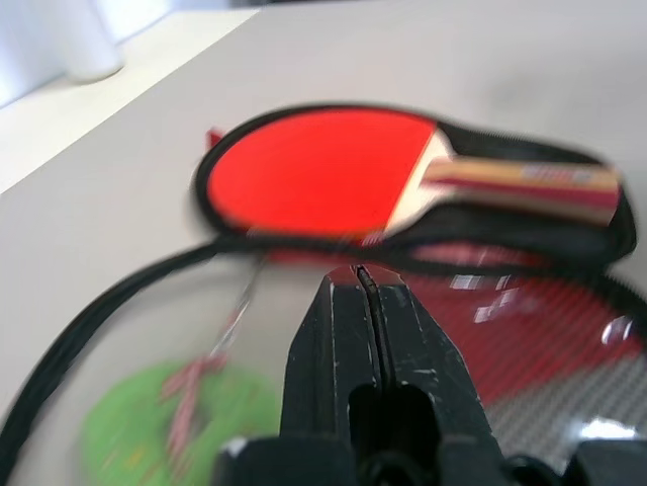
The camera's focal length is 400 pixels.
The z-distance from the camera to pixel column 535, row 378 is 0.158 meters.
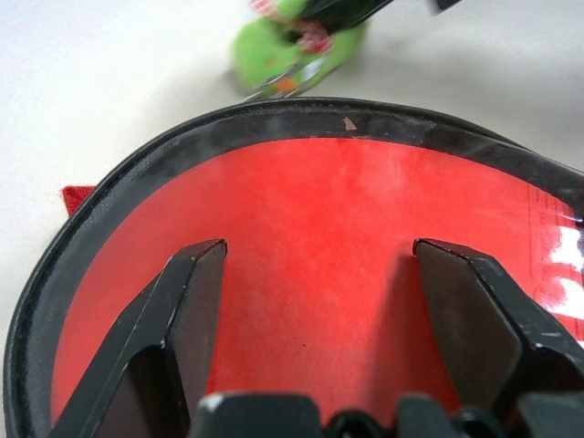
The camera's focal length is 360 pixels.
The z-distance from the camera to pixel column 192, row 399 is 0.068 meters.
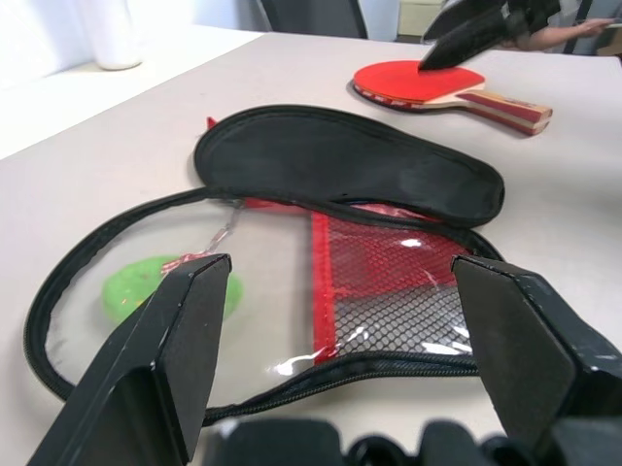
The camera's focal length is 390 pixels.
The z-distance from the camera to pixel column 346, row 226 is 0.260 meters.
